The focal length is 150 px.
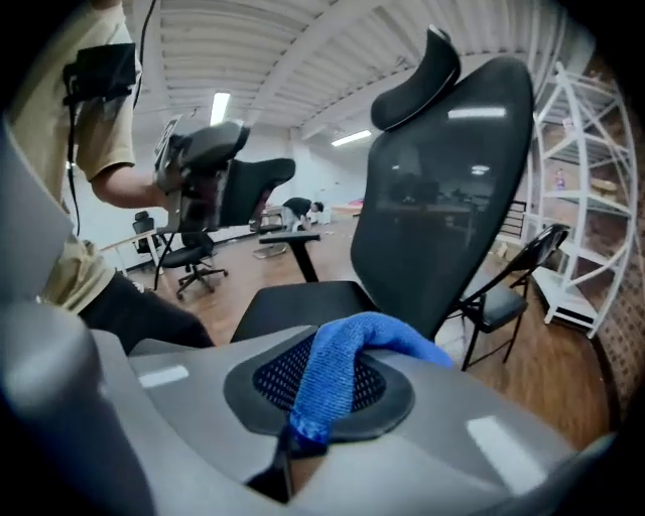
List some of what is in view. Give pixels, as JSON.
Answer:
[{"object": "cloth", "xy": [337, 373]}, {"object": "folding chair", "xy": [514, 282]}]

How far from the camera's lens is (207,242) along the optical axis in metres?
1.422

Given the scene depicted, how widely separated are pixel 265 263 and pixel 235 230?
2.132 metres

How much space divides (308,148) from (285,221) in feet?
9.543

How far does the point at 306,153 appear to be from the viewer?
3.875 meters

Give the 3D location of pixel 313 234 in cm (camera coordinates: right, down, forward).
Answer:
(-3.9, -7.2, 57.7)

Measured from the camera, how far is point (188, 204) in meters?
0.134

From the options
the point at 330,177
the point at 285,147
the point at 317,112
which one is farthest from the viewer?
the point at 330,177

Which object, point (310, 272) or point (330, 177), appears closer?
point (310, 272)

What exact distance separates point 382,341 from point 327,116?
4.005 metres

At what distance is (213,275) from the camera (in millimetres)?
1697

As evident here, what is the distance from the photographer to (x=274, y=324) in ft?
1.379

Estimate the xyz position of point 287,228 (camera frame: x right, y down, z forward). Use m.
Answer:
(-0.585, -0.402, 2.393)

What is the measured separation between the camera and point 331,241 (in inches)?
110.30

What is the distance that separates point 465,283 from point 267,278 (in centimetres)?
166.4

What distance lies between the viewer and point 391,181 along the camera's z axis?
1.076 ft

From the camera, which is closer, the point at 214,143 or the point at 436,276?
the point at 214,143

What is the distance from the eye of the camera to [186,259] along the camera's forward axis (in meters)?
1.125
